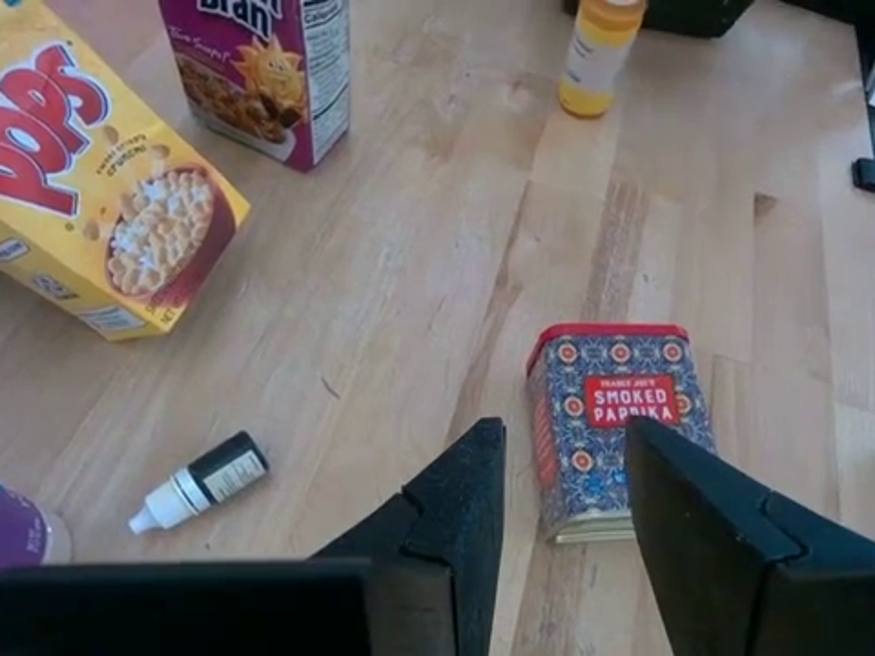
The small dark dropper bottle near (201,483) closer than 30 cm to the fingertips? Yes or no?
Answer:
Yes
